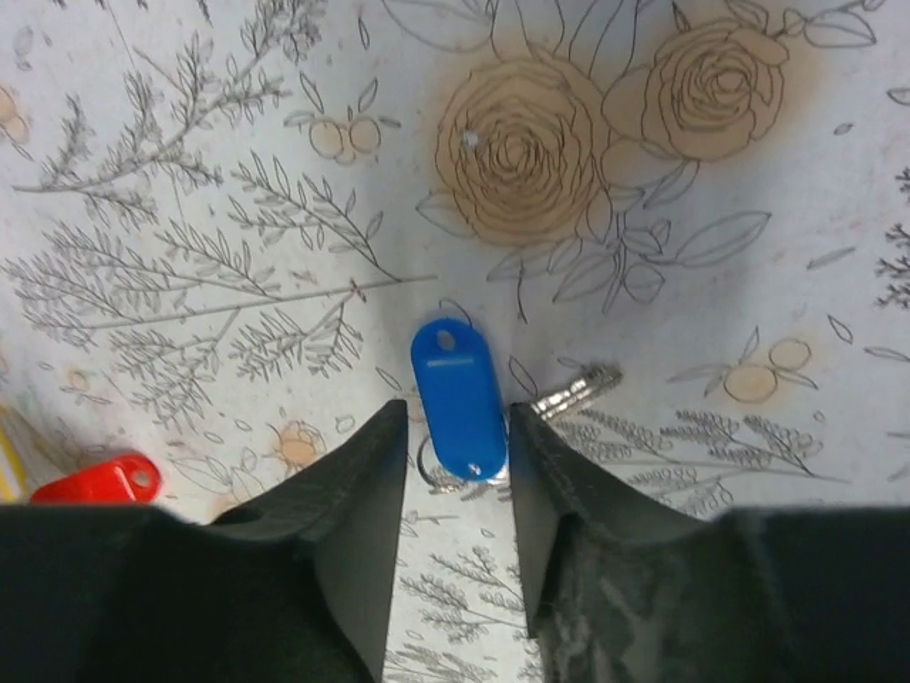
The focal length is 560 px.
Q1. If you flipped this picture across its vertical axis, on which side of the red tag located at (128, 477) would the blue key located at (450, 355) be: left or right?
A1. Left.

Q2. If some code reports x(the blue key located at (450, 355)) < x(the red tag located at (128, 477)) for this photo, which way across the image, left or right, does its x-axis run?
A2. Left.

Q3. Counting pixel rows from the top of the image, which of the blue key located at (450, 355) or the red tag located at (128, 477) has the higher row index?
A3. The red tag.

